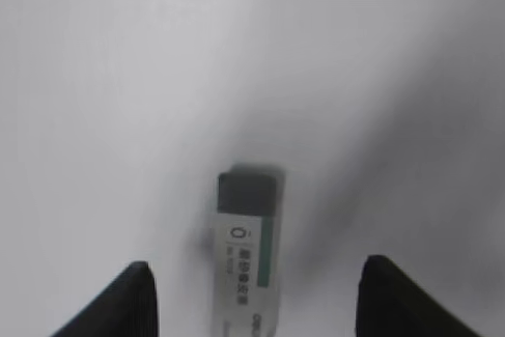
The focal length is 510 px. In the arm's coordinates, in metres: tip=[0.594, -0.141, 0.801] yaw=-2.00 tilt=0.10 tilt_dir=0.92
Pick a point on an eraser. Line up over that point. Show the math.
Eraser: pixel (244, 274)
Where the gripper would land: (262, 268)
Error right in the image ≈ -0.005 m
Error up in the image ≈ -0.002 m
Image right, in the arm's axes = (cos(yaw), sin(yaw)) = (cos(-2.00), sin(-2.00)) = (-0.416, -0.909)
Image up, in the arm's axes = (-sin(yaw), cos(yaw)) = (0.909, -0.416)
Move = error right · image right + error up · image up = -0.005 · (-0.416, -0.909) + (-0.002) · (0.909, -0.416) = (0.000, 0.005) m
New position = tip + move = (0.594, -0.141) + (0.000, 0.005) = (0.594, -0.136) m
Distance to move = √(0.000² + 0.005²) = 0.005 m
Lined up before moving (within 0.02 m)? 0.005 < 0.02, so yes
